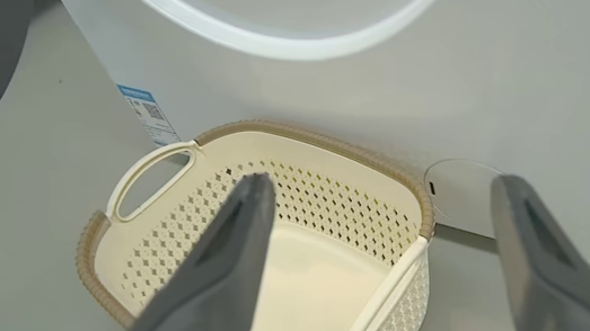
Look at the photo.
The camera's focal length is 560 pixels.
Does point (241, 217) sit beyond the 0.05 m mark from the camera? True or false? true
If I'm looking through this camera, how far away is the big white front-loading washing machine at (430, 19) in metres? No need to be exact. Reply in plain English. The depth is 0.40 m.
Which is closest to the camera between point (392, 91) and point (336, 261)? Reply in plain English. That would be point (392, 91).
